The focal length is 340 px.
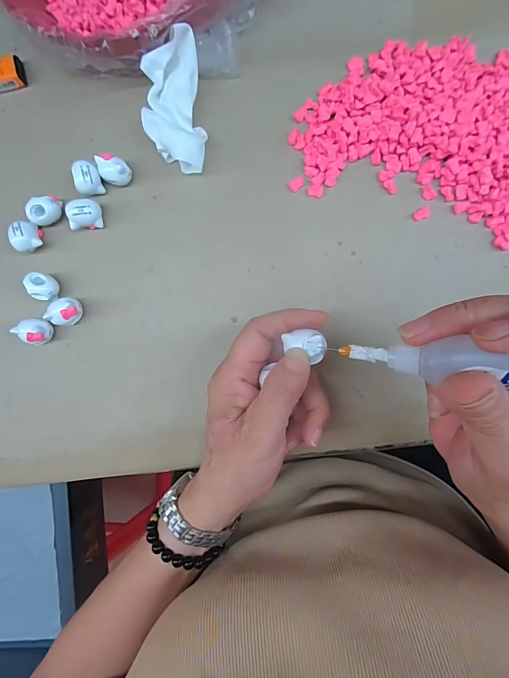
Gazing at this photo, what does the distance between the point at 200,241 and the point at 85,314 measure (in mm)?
113

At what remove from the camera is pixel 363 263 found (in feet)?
0.875

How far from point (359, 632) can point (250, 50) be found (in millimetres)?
407

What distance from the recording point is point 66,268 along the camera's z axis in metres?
0.288

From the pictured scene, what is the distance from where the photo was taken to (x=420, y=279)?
0.863ft

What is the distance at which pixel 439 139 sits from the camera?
0.823 ft

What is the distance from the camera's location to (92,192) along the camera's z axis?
0.911ft

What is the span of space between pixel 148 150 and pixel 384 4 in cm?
22.7

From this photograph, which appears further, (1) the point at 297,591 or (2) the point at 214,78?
(2) the point at 214,78

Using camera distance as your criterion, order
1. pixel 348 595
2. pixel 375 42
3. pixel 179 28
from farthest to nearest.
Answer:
pixel 375 42
pixel 179 28
pixel 348 595

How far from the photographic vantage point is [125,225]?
288mm

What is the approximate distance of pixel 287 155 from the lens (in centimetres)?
27.6

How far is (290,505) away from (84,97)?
1.273 feet

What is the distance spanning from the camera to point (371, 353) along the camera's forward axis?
0.174 meters

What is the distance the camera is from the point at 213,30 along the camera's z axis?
27.5cm

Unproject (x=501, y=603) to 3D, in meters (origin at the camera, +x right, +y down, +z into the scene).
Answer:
(0.137, 0.147, 0.191)

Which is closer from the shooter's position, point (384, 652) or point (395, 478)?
point (384, 652)

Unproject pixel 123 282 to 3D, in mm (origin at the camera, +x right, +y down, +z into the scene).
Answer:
(-109, -47, 286)

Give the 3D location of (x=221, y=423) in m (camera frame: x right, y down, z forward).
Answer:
(-0.019, 0.050, 0.205)

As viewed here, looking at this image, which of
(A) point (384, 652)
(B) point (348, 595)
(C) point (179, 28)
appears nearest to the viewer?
(A) point (384, 652)

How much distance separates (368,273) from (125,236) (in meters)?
0.200

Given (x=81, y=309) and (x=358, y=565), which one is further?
(x=81, y=309)

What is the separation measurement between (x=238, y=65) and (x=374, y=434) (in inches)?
12.40
